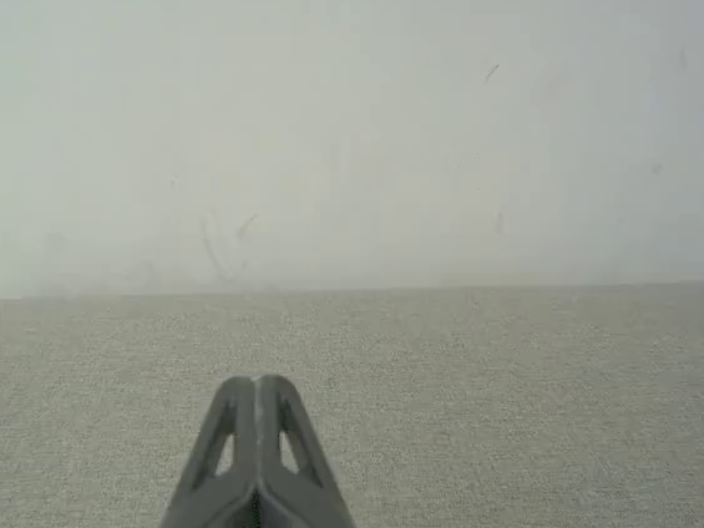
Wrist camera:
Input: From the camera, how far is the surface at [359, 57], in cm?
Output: roughly 51.1 centimeters
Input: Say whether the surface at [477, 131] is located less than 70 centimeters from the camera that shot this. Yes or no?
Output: yes
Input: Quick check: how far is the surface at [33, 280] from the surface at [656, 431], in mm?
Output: roughly 547 millimeters
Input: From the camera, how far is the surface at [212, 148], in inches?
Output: roughly 21.1 inches
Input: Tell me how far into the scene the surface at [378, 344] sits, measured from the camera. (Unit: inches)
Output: roughly 15.0 inches
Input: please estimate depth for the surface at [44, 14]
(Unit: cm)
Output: roughly 47.6 centimeters
